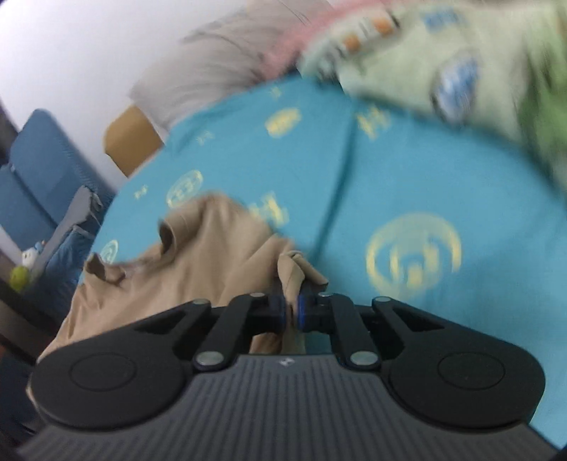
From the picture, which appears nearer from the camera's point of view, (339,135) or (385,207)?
(385,207)

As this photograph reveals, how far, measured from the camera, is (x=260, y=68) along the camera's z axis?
0.652 metres

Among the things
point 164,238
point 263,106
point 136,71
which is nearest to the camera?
point 164,238

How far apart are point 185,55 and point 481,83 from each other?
760 mm

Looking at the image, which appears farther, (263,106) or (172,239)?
(263,106)

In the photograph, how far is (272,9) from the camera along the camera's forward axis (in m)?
0.615

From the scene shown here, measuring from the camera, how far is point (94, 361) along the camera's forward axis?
0.044 metres

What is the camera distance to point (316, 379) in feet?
0.163

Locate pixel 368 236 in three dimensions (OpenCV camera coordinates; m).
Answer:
(0.068, 0.014, 0.216)

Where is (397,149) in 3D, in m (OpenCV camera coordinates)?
(0.119, -0.076, 0.261)

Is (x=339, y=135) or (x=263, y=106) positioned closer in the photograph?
(x=339, y=135)

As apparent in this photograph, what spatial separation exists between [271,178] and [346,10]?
36.9cm

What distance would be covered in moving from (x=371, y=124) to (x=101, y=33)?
3.371ft

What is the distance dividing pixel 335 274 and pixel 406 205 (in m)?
0.088

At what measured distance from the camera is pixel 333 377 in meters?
0.050

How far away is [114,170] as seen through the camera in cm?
94.7

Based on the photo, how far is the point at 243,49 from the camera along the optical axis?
62.7cm

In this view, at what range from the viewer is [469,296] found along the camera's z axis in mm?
140

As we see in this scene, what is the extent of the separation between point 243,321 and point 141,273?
0.803ft

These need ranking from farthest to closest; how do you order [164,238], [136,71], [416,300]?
[136,71] > [164,238] > [416,300]

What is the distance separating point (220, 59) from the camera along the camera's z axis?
0.628 m

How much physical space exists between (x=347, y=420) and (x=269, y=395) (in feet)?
0.055

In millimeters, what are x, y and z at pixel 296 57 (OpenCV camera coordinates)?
(21, -377, 531)
